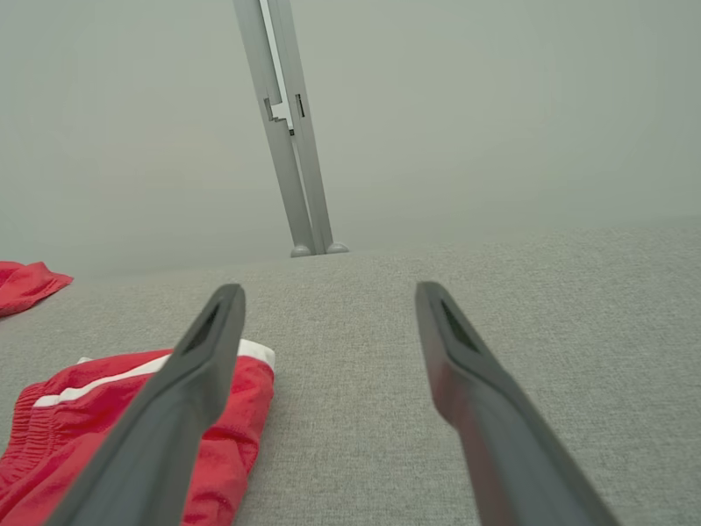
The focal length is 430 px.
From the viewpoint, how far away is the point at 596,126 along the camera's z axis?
2.148ft

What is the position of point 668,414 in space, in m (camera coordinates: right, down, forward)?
(0.168, 0.080, 0.238)

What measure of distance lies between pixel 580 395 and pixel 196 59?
67.3 cm

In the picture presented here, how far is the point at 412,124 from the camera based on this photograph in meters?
0.67

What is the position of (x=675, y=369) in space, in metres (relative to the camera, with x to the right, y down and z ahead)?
(0.190, 0.062, 0.264)

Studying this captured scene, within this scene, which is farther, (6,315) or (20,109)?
(20,109)

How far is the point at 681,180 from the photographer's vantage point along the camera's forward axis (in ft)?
2.24

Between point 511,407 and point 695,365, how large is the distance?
0.857ft

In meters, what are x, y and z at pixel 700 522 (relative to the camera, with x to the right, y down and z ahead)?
(0.150, 0.111, 0.191)

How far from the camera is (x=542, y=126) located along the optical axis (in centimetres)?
66.0

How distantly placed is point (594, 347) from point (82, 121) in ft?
2.66

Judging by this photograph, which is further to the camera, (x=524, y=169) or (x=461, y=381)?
(x=524, y=169)

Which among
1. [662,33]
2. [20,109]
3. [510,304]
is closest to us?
[510,304]

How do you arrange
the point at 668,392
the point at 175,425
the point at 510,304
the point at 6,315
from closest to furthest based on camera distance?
the point at 175,425 → the point at 668,392 → the point at 510,304 → the point at 6,315

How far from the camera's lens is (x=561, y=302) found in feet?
1.10

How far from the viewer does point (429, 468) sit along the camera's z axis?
8.90 inches

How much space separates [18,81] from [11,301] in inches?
18.40

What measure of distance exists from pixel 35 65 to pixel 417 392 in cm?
80.9

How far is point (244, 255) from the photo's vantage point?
81.6cm

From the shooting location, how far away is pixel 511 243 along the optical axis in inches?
17.04

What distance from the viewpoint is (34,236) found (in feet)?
2.71

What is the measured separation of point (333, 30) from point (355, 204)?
269 mm

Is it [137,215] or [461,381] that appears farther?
[137,215]
